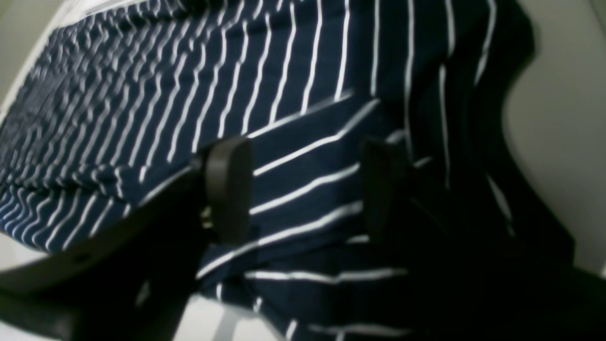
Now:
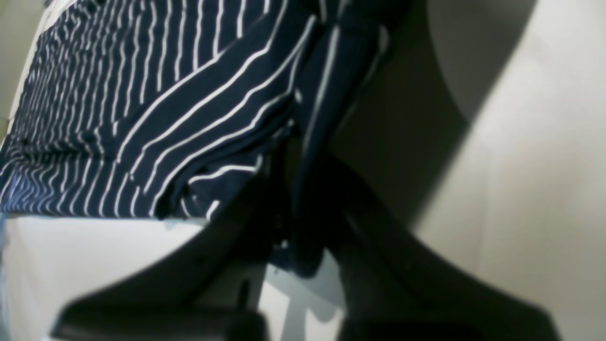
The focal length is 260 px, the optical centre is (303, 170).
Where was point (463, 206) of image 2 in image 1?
out of view
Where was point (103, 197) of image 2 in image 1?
hidden
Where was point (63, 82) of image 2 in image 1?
[75, 94]
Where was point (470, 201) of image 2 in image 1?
out of view
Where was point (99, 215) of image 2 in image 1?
hidden
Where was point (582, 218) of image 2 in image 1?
out of view
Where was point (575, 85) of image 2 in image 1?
out of view
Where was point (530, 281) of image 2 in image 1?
out of view
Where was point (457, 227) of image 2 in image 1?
out of view
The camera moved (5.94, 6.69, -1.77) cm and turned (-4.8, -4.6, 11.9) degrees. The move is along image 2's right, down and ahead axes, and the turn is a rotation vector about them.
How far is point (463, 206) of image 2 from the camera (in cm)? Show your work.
Same point in image 1: out of view, so can't triangulate
Estimated depth ≈ 12.5 cm
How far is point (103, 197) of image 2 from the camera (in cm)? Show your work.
Same point in image 1: hidden, so can't triangulate
Estimated depth ≈ 25.1 cm
